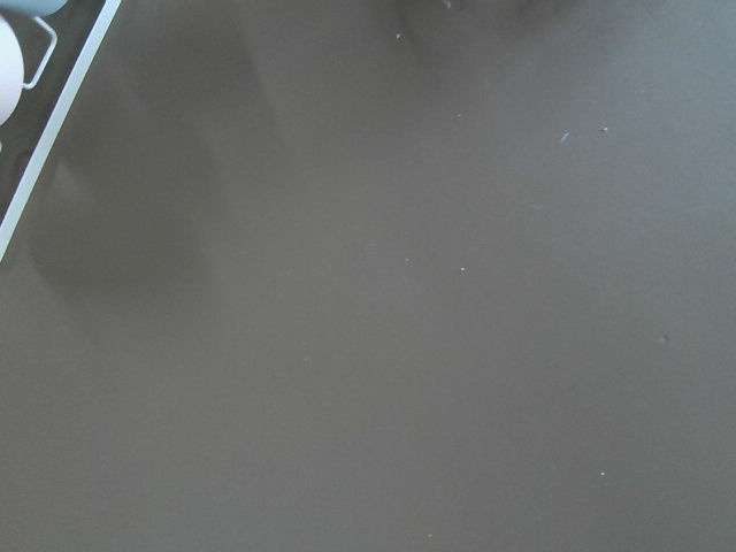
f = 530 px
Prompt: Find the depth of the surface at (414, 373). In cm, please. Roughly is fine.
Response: 39 centimeters

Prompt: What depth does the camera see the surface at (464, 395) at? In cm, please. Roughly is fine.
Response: 39 centimeters

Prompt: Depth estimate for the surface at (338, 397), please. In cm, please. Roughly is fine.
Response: 38 centimeters

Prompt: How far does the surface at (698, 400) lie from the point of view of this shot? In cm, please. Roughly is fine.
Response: 40 centimeters

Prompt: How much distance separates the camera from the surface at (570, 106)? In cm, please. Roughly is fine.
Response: 41 centimeters

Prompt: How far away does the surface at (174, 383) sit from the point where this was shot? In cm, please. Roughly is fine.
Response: 38 centimeters

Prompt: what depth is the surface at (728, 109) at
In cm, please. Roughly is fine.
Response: 42 centimeters

